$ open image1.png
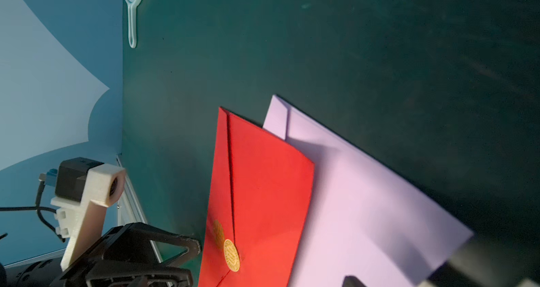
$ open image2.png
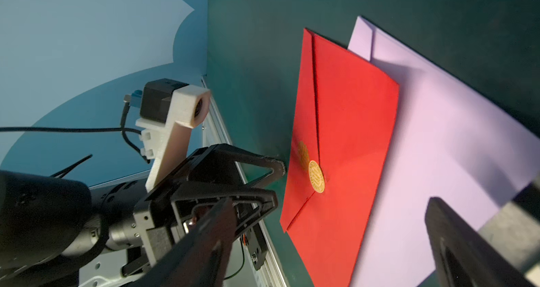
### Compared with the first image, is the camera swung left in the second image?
yes

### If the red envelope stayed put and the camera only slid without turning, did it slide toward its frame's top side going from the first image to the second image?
no

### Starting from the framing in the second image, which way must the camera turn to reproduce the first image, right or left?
right

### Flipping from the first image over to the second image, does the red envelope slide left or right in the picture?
right

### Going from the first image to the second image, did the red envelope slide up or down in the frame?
up

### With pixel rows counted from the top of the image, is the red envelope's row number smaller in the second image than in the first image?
yes

